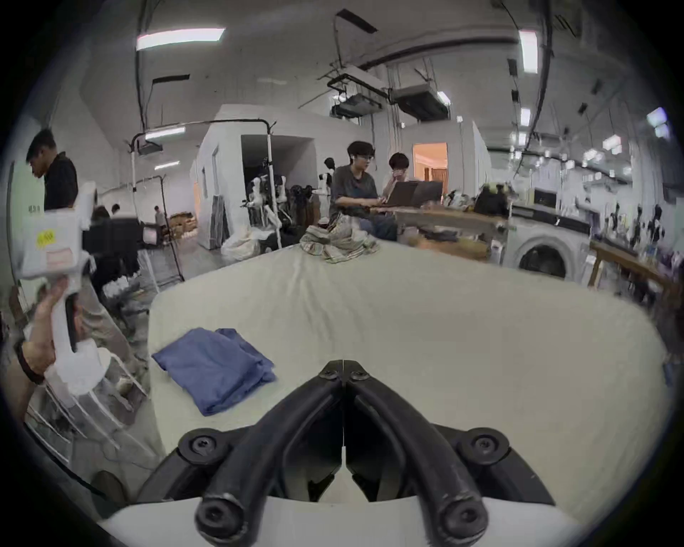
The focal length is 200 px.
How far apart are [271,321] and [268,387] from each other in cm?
19.0

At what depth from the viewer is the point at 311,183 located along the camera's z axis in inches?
189.19

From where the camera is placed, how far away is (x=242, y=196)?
3573mm

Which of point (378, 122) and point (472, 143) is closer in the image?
point (472, 143)

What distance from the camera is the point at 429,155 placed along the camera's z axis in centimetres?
502.8

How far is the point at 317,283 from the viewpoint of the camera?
2.084 feet

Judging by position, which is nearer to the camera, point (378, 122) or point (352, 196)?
point (352, 196)

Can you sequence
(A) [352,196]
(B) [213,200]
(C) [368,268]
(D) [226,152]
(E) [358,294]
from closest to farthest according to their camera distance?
(E) [358,294]
(C) [368,268]
(A) [352,196]
(D) [226,152]
(B) [213,200]

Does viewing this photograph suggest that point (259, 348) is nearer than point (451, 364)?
No

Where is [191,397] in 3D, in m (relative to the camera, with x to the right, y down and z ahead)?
(-0.260, 0.214, 0.242)

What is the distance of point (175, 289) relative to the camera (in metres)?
0.630

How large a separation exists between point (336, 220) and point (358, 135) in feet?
18.949

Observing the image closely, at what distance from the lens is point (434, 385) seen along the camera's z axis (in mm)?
269

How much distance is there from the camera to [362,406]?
0.242ft

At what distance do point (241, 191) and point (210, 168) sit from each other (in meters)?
1.340

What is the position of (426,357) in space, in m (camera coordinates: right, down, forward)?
(0.155, 0.152, 0.329)

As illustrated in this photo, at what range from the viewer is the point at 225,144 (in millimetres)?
3030

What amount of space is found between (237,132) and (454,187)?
5.682 m

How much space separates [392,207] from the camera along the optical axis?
140.8 cm

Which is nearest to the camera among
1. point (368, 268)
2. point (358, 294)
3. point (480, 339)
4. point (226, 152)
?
point (480, 339)

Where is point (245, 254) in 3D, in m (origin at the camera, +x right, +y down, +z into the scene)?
(-1.554, -0.320, 3.038)

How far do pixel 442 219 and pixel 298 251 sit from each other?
935 mm

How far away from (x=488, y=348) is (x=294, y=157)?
19.113 ft
